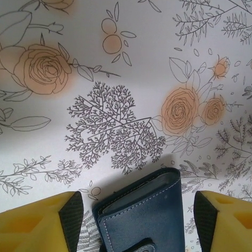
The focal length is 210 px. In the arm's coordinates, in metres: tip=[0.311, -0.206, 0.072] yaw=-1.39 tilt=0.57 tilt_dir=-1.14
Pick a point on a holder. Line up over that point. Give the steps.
Holder: at (146, 215)
Spot straight below the gripper: (92, 152)
Error right in the image ≈ 0.031 m
Error up in the image ≈ -0.052 m
Image right, in the arm's axes = (cos(yaw), sin(yaw)) = (cos(-1.39), sin(-1.39)) = (0.180, -0.984)
Image up, in the arm's axes = (-sin(yaw), cos(yaw)) = (0.984, 0.180)
Move = error right × image right + error up × image up = 0.031 × (0.180, -0.984) + (-0.052) × (0.984, 0.180) = (-0.046, -0.040) m
Goal = tip + move = (0.311, -0.206) + (-0.046, -0.040) = (0.265, -0.246) m
Distance to move = √((-0.046)² + (-0.040)²) = 0.061 m
Lined up already (within 0.02 m)? 0.061 ≥ 0.02, so no
